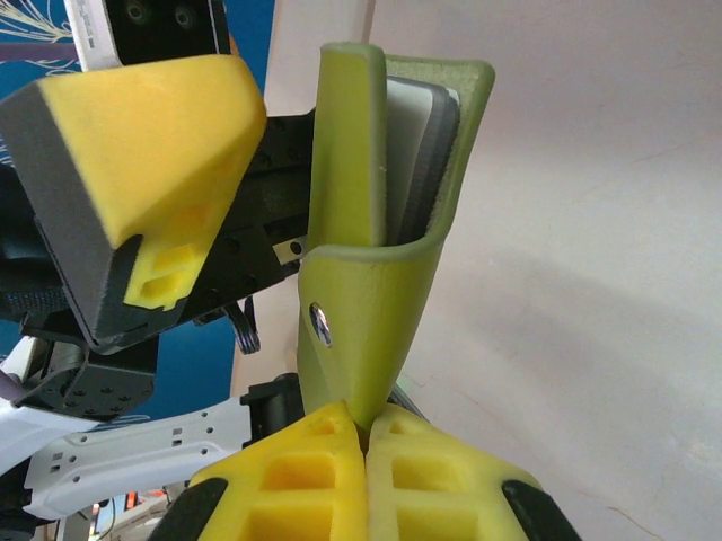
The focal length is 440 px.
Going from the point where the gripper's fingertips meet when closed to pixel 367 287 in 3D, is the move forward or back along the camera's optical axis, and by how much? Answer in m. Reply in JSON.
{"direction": "back", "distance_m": 0.022}

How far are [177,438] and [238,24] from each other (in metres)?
0.524

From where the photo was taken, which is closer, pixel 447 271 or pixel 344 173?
pixel 344 173

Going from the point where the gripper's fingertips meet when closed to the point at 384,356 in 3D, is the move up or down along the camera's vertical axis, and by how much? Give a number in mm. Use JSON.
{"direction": "up", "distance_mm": 19}

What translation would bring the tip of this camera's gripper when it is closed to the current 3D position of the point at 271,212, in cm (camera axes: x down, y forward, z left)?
(-5.7, 8.1, 3.6)

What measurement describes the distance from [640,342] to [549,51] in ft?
0.671

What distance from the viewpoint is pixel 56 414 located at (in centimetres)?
26.7

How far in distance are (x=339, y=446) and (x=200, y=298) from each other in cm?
9.2

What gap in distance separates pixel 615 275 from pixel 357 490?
0.239m

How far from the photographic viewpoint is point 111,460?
0.378 m

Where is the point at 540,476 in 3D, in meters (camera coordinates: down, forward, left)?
(0.136, 0.290, -0.120)

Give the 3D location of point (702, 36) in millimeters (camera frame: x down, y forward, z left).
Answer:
(-115, 215, -168)

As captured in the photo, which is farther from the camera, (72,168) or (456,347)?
(456,347)

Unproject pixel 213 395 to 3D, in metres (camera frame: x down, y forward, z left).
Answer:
(0.203, 0.719, 0.236)

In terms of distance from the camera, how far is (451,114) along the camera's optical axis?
0.068m

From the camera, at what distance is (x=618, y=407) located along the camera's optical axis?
24.2 cm

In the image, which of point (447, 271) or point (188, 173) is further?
point (447, 271)

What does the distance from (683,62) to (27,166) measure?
28.1 cm

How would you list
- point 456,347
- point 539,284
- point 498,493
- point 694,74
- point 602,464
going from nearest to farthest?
point 498,493 < point 694,74 < point 602,464 < point 539,284 < point 456,347

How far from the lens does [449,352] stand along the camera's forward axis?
393 mm

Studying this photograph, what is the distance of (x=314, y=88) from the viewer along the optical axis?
0.655 metres

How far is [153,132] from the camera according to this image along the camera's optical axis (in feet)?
0.267

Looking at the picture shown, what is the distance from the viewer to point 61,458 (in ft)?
1.243

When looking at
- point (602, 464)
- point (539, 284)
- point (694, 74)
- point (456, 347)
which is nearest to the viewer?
point (694, 74)

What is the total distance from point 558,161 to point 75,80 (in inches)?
11.16

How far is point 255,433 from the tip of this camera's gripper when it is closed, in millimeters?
338

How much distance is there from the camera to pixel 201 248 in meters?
0.103
